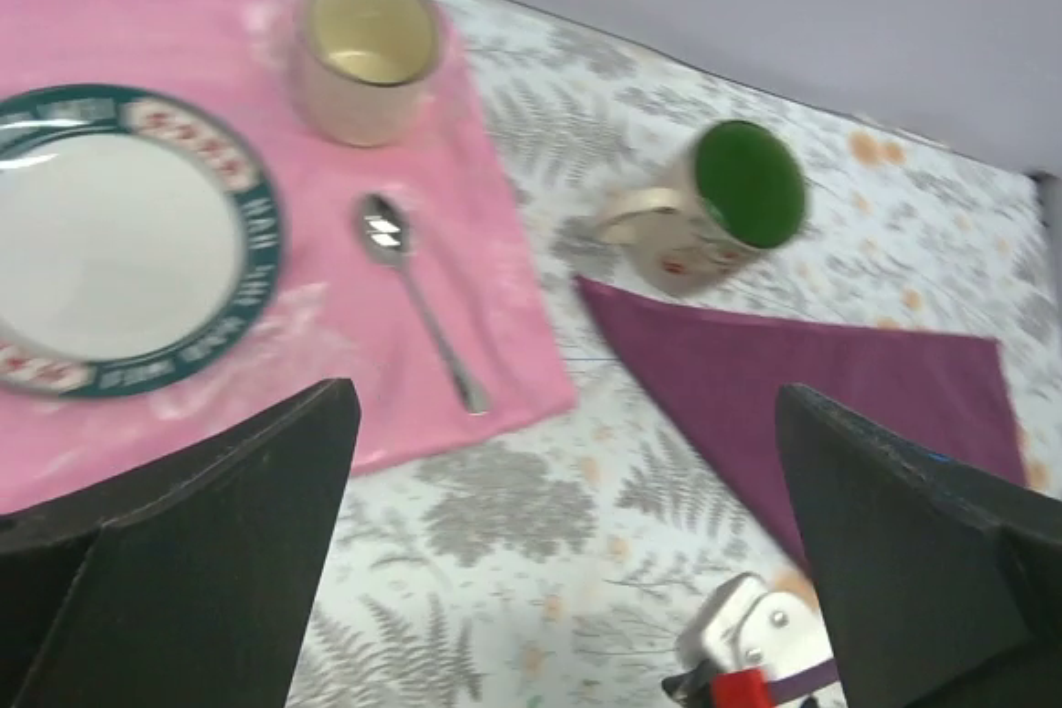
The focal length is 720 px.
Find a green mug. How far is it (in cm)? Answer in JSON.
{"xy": [737, 189], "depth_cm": 55.0}
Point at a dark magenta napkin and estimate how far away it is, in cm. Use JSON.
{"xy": [713, 366], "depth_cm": 58.0}
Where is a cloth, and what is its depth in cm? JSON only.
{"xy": [205, 46], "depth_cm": 48.9}
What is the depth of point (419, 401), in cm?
48.0
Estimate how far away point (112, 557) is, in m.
0.071
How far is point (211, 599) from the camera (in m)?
0.091
